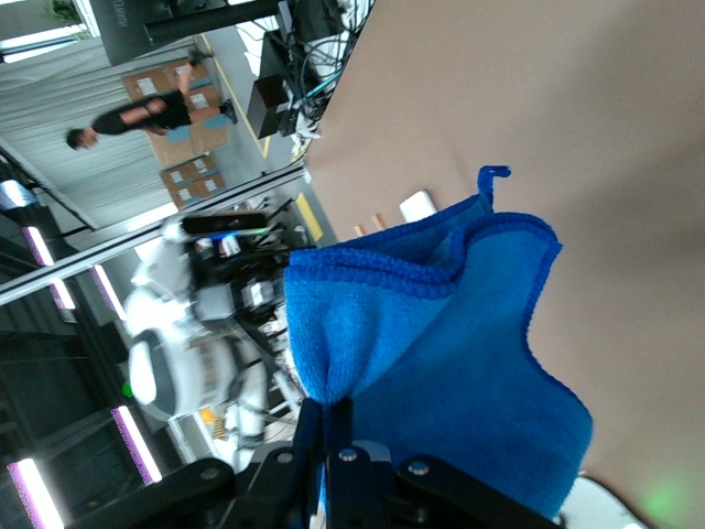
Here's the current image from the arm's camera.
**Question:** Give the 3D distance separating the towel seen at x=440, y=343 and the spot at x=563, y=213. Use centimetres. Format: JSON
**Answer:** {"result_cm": 50}

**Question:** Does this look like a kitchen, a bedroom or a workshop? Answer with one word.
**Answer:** Workshop

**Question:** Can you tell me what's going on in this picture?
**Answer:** A black gripper holds up a blue cloth beside a tan surface, with white robotic equipment, cables, cardboard boxes and a person in dark clothes in the background, all seen turned sideways.

